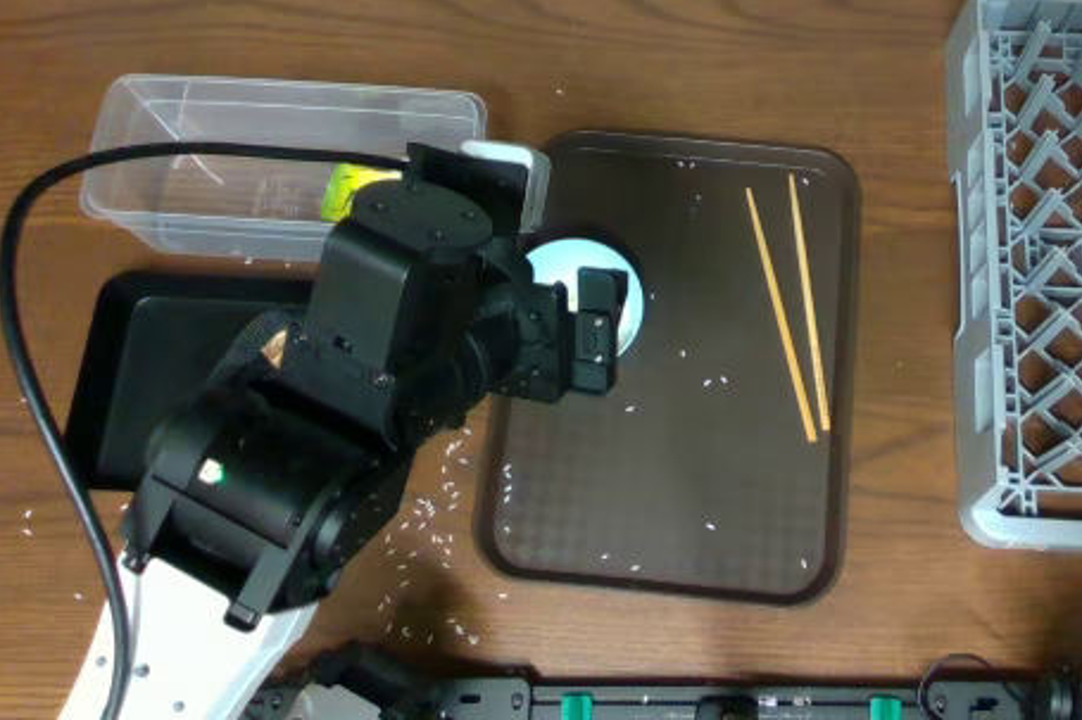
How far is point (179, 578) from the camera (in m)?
0.393
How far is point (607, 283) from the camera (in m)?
0.548
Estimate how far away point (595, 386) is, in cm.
56.5
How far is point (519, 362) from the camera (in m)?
0.552
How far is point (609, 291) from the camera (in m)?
0.549
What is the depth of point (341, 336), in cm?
42.3
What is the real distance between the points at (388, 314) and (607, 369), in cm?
16.9
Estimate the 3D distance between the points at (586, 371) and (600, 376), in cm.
0.8
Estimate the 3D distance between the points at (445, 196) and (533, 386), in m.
0.132
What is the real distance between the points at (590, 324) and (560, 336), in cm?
2.2
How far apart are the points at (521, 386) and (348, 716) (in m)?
0.260
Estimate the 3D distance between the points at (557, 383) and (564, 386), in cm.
0.7
